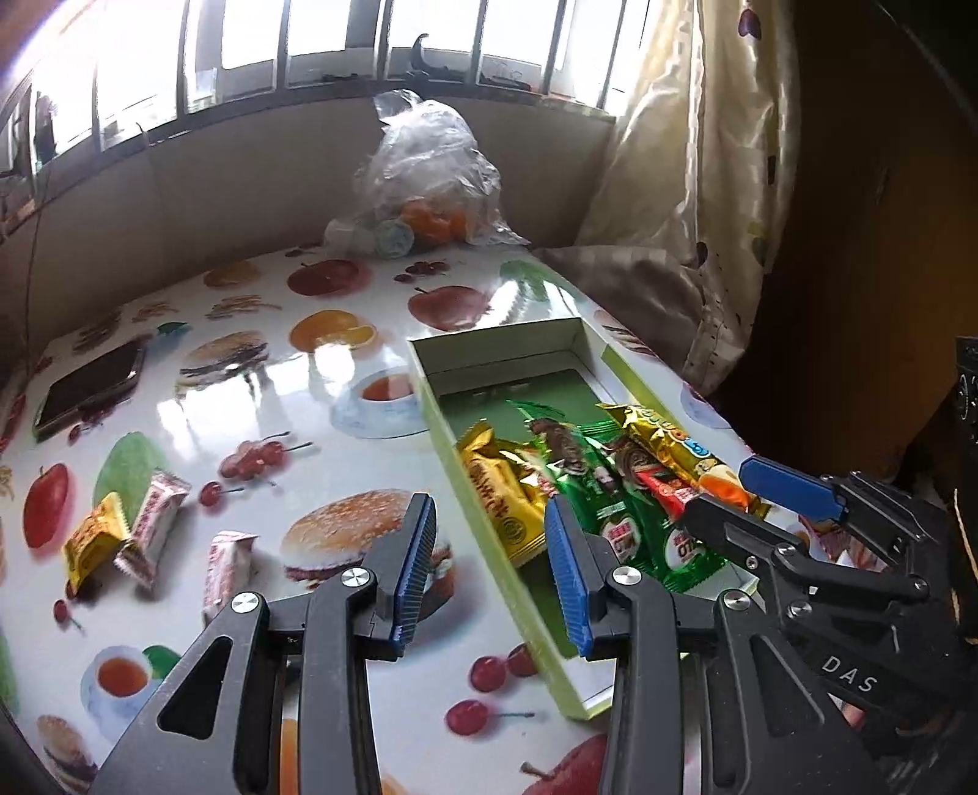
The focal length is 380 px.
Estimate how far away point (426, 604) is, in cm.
17.1
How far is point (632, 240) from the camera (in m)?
0.623
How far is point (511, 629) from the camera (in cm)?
16.7
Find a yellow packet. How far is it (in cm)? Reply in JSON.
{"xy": [511, 495], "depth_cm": 18.8}
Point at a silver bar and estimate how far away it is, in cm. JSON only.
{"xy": [602, 98], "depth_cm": 50.7}
